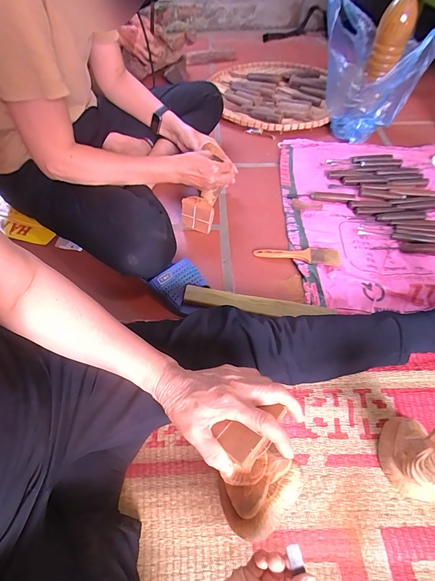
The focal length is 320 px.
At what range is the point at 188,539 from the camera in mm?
388

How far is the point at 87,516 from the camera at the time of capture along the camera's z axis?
13.71 inches

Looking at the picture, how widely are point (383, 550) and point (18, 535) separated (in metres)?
0.435

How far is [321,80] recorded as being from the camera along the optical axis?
1.169 m

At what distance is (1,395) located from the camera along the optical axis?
254 millimetres

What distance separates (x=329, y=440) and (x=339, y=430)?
0.022 meters

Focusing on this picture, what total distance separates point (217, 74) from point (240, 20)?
17.30 inches

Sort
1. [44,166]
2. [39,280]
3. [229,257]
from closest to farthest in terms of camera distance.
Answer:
1. [39,280]
2. [44,166]
3. [229,257]

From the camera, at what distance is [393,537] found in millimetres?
395

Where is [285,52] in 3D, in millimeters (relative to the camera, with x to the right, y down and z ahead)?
(277, -967, 1488)

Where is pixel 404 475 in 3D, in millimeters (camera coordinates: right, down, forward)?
(256, 257, 424)

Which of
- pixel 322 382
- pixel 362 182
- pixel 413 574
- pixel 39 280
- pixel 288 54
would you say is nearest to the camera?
pixel 39 280

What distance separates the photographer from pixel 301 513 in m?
0.411

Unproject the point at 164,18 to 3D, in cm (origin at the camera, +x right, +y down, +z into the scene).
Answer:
(-22.6, -109.7, 146.8)

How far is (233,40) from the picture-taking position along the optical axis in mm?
1526

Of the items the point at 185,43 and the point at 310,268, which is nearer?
the point at 310,268

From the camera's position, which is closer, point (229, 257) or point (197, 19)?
point (229, 257)

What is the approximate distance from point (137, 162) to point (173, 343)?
0.408 metres

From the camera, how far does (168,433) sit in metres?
0.475

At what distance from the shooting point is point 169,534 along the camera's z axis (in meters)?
0.391

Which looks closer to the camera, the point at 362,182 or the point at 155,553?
the point at 155,553

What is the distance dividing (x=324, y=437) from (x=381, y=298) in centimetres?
30.4

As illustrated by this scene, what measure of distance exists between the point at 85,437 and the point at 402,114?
1.199 meters
